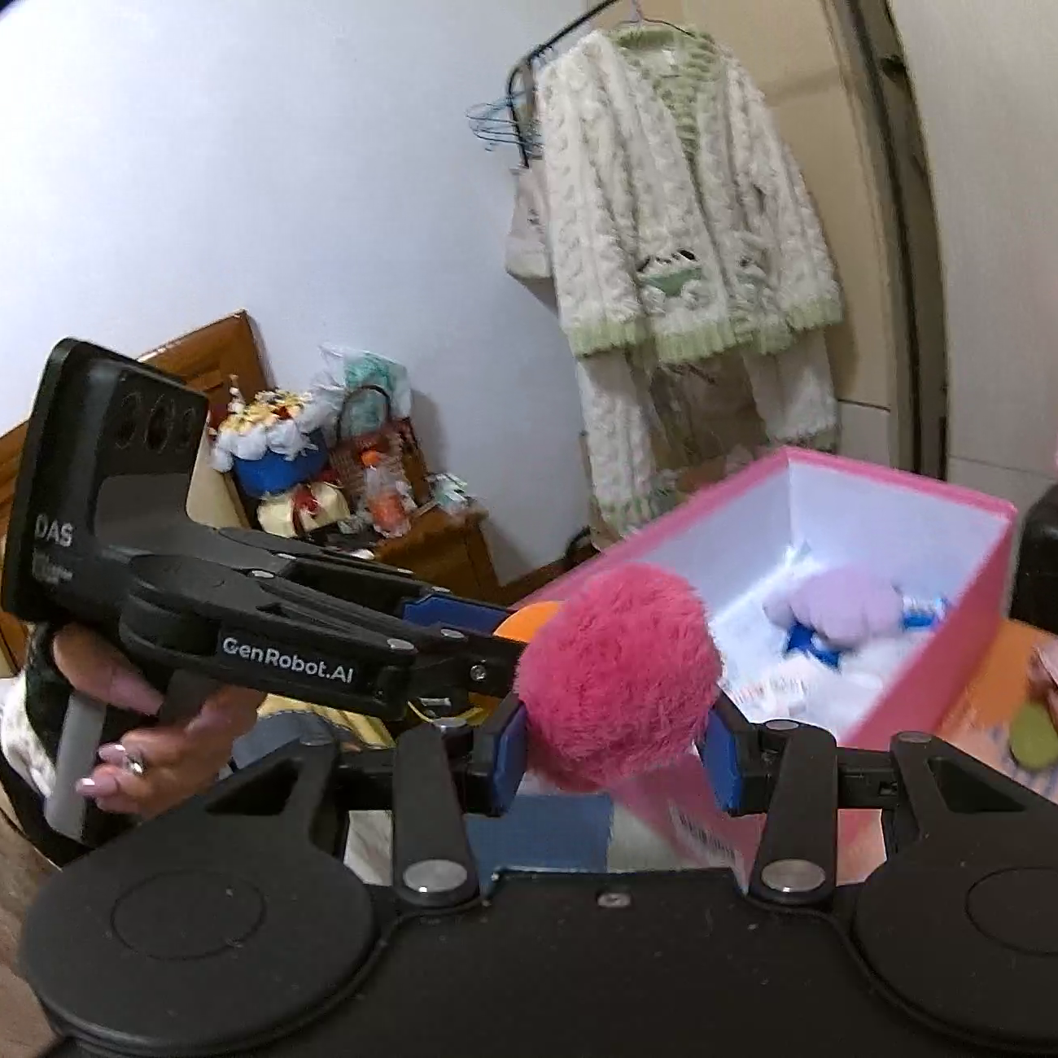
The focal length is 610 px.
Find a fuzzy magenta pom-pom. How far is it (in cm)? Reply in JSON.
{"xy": [616, 684], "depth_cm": 12.4}
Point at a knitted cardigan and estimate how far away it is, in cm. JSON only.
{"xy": [684, 222], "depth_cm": 90.0}
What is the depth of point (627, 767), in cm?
12.8
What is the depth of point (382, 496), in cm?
113.8
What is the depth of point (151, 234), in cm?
90.0
